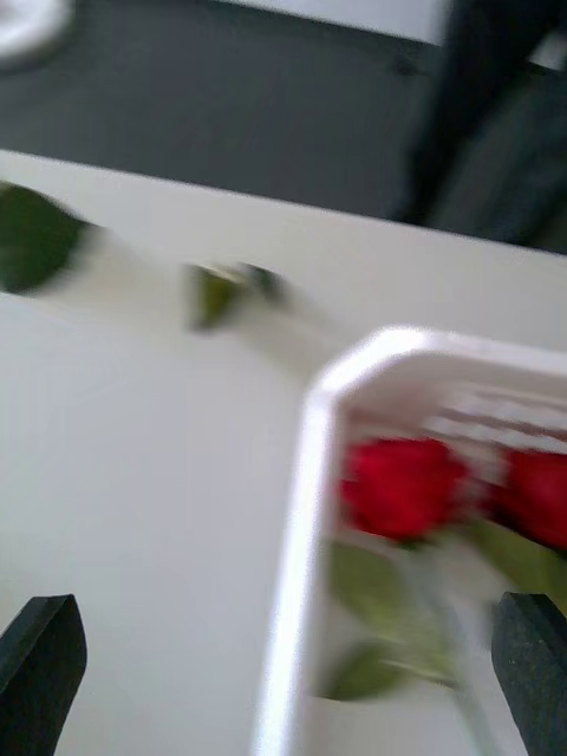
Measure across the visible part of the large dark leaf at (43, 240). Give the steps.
Physical size ~ 7.4 cm
Edge pixels: (43, 196), (43, 282)
Size in the image = 282 - 196 = 86 px
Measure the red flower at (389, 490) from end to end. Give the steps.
Physical size ~ 7.4 cm
Edge pixels: (341, 490), (455, 490)
Size in the image = 455 - 341 = 114 px
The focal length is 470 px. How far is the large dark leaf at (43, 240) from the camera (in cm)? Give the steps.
Depth = focal length * physical size / size in the image = 470 * 7.4 / 86 = 40.4 cm
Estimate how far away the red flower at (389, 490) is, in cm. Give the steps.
Depth = focal length * physical size / size in the image = 470 * 7.4 / 114 = 30.5 cm
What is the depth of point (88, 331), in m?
0.373
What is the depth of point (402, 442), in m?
0.305
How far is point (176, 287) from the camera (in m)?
0.393
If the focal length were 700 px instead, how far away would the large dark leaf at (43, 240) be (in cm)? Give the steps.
Depth = focal length * physical size / size in the image = 700 * 7.4 / 86 = 60.2 cm
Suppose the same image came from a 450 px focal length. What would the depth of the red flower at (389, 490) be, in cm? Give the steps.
Depth = focal length * physical size / size in the image = 450 * 7.4 / 114 = 29.2 cm
